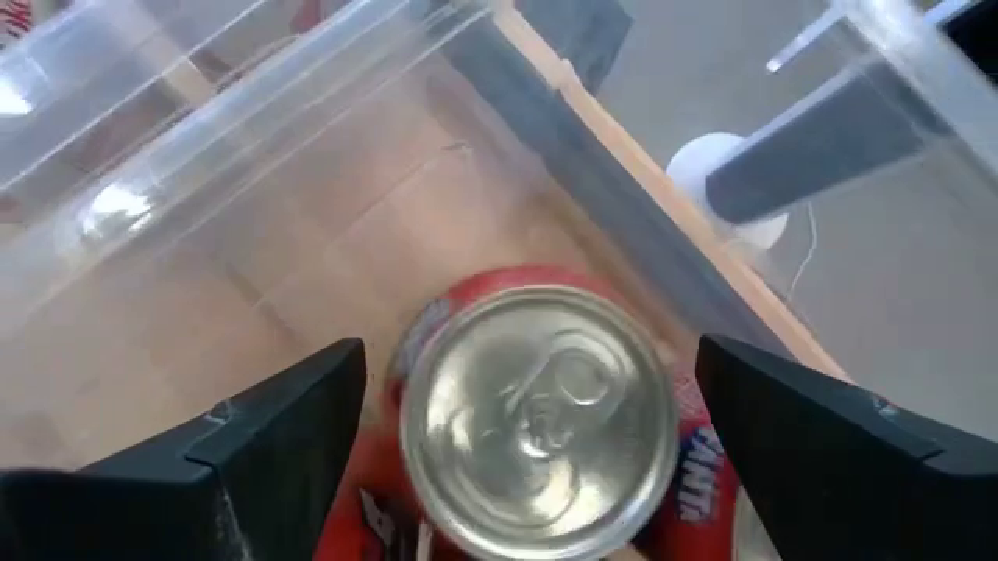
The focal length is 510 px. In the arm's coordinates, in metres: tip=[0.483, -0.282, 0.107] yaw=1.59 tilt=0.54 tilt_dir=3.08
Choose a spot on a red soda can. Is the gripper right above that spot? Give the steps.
Red soda can: pixel (537, 421)
Where the gripper would land: (543, 366)
Gap right in the image ≈ -0.002 m
Gap up in the image ≈ -0.011 m
Image right, in the arm's axes = (cos(yaw), sin(yaw)) = (cos(1.59), sin(1.59)) = (-0.019, 1.000)
Image up, in the arm's axes = (-sin(yaw), cos(yaw)) = (-1.000, -0.019)
Move = gap right × image right + gap up × image up = -0.002 × (-0.019, 1.000) + (-0.011) × (-1.000, -0.019) = (0.011, -0.002) m
New position = tip + move = (0.483, -0.282) + (0.011, -0.002) = (0.494, -0.284) m
Length of the move = √(0.011² + (-0.002)²) = 0.011 m
Lined up (within 0.02 m)? 0.011 < 0.02, so yes
